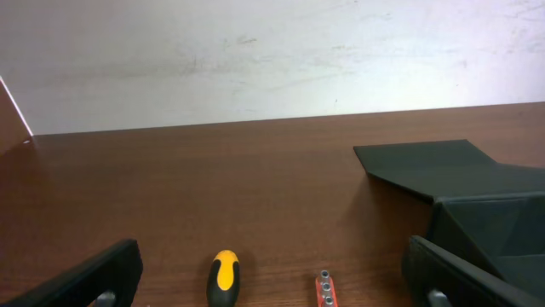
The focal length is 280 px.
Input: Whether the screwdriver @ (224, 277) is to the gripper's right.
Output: nope
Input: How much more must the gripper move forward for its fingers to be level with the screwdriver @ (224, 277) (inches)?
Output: I'd say 4 inches.
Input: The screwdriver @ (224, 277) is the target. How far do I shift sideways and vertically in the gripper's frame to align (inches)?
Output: It's 2 inches to the left and 5 inches down.
